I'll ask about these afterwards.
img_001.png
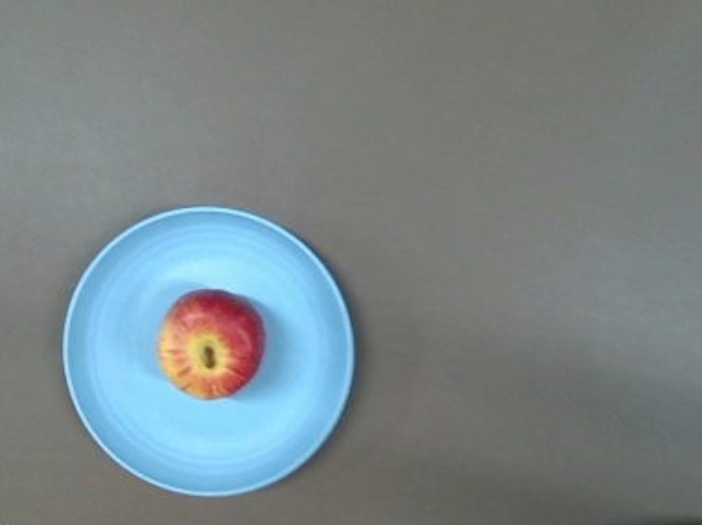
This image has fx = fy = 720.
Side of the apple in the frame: left.
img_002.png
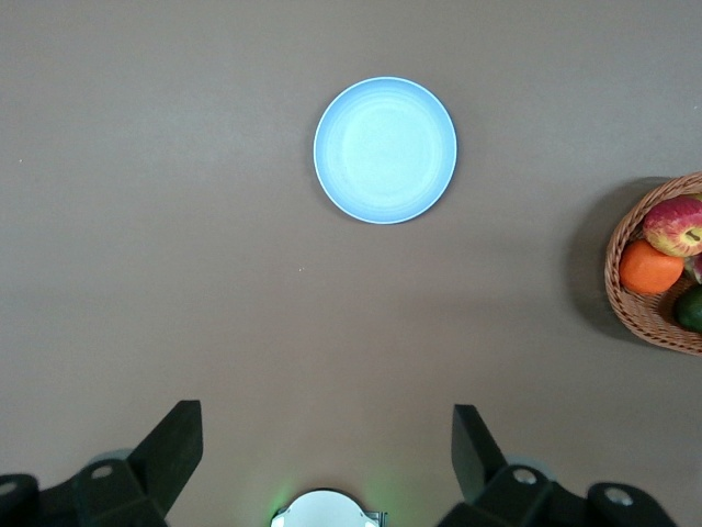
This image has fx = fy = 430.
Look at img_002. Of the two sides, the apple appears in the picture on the right.
